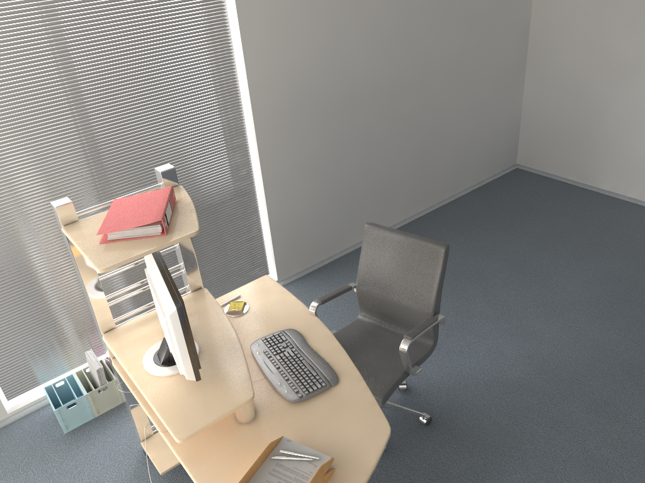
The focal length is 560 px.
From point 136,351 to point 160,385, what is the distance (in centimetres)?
28

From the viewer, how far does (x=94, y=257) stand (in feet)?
6.86

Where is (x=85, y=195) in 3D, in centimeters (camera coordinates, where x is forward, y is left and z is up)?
(329, 139, 27)

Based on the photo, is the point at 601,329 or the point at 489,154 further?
the point at 489,154

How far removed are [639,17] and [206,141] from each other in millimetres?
3600

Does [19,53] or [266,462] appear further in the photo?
[19,53]

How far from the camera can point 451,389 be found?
10.9 ft

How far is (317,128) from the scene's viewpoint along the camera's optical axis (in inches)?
162

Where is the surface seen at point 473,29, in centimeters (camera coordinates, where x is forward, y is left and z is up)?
(478, -129, 181)

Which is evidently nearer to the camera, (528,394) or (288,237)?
(528,394)

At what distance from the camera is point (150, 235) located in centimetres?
219

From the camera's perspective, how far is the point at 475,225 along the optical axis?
196 inches

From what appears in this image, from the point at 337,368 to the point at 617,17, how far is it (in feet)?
13.1

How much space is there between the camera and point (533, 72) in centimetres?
541

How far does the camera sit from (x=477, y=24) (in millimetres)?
4793

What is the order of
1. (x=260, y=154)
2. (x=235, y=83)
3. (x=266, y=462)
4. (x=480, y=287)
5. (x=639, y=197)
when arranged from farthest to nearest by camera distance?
(x=639, y=197) > (x=480, y=287) > (x=260, y=154) > (x=235, y=83) > (x=266, y=462)

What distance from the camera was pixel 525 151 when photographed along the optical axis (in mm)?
5814

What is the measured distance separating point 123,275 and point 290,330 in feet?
4.74

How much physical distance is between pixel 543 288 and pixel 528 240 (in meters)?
0.70

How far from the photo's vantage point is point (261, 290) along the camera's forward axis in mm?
3106

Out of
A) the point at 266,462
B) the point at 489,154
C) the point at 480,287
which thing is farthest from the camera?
the point at 489,154

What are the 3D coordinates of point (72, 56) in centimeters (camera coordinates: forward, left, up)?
(298, 133, 99)

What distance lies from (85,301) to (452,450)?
2374 millimetres
